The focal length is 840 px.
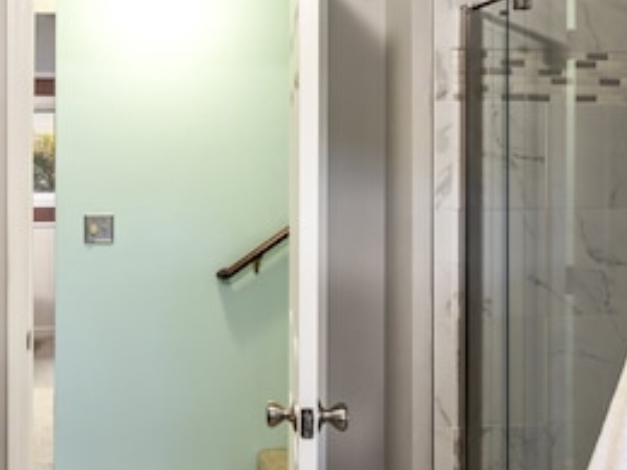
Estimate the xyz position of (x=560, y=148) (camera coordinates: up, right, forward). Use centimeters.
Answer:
(20, 56, 215)

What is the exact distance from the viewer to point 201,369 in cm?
359

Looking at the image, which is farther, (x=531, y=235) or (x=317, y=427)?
(x=531, y=235)

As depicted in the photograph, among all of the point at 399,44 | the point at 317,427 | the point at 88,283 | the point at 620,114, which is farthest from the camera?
the point at 88,283

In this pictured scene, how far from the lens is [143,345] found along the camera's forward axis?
3.51 meters

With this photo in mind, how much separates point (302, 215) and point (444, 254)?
813 mm

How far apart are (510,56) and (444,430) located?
986 mm

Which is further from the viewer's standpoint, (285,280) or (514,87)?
(285,280)

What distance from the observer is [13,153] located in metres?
2.18

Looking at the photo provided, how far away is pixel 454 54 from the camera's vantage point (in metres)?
2.39

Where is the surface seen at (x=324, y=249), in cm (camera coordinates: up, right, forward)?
(-4, 2, 244)

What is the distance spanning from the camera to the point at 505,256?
229cm

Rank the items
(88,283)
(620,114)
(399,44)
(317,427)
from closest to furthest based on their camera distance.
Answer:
1. (317,427)
2. (620,114)
3. (399,44)
4. (88,283)

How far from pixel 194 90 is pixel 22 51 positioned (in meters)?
1.39

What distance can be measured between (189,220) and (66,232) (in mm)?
527

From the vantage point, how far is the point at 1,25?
2.19 m

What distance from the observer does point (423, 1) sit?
2.37m

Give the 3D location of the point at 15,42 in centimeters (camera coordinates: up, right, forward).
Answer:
(52, -80, 219)

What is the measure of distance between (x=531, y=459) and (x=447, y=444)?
243 mm

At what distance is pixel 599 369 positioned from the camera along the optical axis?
202cm

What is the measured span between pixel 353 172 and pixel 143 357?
1492 millimetres

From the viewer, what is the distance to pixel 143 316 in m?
3.51

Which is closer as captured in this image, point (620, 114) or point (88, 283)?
point (620, 114)
